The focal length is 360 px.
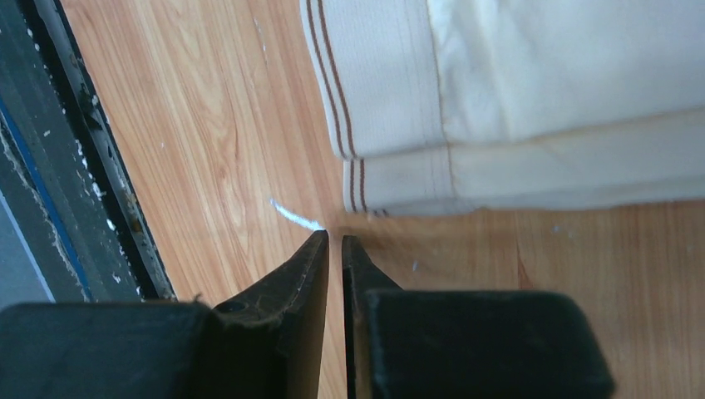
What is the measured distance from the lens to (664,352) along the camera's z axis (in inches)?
4.53

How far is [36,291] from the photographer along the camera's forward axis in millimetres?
306

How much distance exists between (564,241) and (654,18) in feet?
0.220

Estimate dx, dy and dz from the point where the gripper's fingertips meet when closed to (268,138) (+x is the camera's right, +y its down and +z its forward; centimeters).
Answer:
(-2.9, -4.4, 0.7)

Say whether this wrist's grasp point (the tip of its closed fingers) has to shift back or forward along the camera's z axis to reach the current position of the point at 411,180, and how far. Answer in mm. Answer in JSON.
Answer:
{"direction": "back", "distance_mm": 41}

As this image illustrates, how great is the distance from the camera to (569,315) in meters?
0.034

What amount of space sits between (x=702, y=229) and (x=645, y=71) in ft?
0.179

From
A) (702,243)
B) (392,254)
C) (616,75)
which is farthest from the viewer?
(392,254)

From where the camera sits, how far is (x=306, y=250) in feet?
0.384

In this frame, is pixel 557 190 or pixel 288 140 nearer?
pixel 557 190

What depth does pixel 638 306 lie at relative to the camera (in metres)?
0.114

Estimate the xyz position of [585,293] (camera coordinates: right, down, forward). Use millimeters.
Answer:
(80, 32, 120)

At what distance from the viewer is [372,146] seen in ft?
0.348

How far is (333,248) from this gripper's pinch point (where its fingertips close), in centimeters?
1.1

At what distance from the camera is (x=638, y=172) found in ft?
0.294

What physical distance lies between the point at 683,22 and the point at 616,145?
2.8 cm

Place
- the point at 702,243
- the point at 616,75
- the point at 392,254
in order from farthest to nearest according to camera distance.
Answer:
the point at 392,254 > the point at 702,243 > the point at 616,75

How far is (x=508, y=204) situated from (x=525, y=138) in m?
0.022

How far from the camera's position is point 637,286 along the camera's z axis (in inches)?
4.43

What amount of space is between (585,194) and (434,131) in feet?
0.149

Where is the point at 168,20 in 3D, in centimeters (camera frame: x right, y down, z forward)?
(-8.2, -8.0, 16.0)

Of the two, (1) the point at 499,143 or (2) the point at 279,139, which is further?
(2) the point at 279,139

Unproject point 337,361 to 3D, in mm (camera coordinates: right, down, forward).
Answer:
(-6, 84, 181)

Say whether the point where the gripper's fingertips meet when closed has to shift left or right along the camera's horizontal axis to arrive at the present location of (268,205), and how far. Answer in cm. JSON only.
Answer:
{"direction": "left", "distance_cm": 3.2}

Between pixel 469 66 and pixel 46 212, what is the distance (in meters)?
0.303

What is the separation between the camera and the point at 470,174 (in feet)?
0.338

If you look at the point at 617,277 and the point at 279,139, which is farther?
the point at 279,139
